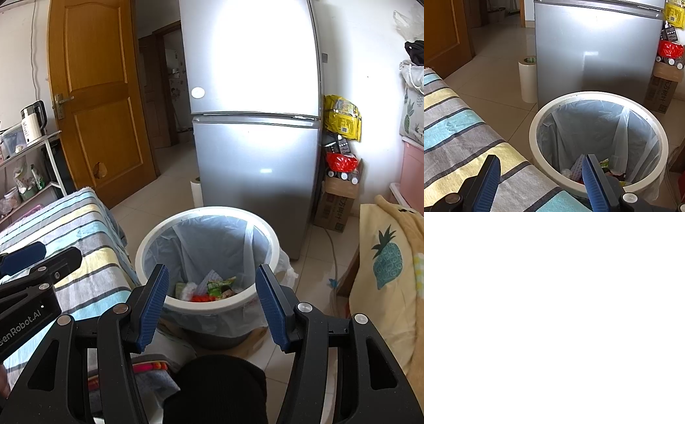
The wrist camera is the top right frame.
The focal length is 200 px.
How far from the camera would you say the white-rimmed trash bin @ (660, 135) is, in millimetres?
About 323 millimetres.

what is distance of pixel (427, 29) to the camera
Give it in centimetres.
Estimated at 114.4 centimetres.

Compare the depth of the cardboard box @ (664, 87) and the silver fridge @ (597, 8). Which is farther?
The cardboard box is the more distant one.

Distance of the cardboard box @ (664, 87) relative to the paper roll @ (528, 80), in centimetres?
That's roughly 77.4 centimetres.

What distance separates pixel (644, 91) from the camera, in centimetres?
That's 74.2 centimetres.

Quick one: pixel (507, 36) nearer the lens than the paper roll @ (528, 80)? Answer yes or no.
no

